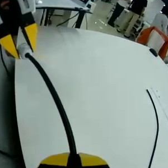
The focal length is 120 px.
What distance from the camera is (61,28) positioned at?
58.6 centimetres

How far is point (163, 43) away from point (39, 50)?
7.660 ft

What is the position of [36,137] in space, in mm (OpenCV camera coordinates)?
(-102, 114, 220)

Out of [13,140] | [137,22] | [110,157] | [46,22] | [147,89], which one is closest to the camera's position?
[13,140]

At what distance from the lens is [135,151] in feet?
0.910

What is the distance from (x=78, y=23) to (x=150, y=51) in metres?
0.686

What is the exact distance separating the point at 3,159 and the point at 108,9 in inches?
232.18

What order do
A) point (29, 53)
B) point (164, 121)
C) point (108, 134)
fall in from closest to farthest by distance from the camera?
point (29, 53) → point (108, 134) → point (164, 121)

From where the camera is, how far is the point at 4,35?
0.136 m

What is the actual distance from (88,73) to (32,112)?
0.764 feet

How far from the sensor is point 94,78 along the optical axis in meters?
0.405

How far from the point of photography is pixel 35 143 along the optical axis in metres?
0.211

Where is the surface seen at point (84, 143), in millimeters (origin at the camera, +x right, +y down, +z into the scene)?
(3, 138, 249)

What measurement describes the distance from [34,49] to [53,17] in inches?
106.35

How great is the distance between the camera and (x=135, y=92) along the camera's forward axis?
44.6cm

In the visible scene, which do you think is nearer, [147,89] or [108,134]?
[108,134]

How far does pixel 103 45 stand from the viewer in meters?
0.604

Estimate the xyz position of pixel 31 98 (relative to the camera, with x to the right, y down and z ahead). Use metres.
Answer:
(-0.134, 0.034, 0.277)

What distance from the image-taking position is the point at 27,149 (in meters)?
0.197

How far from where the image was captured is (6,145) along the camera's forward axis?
0.173 metres

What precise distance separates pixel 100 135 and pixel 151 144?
204 mm

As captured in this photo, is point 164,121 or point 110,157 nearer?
point 110,157

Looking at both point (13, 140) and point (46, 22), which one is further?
point (46, 22)
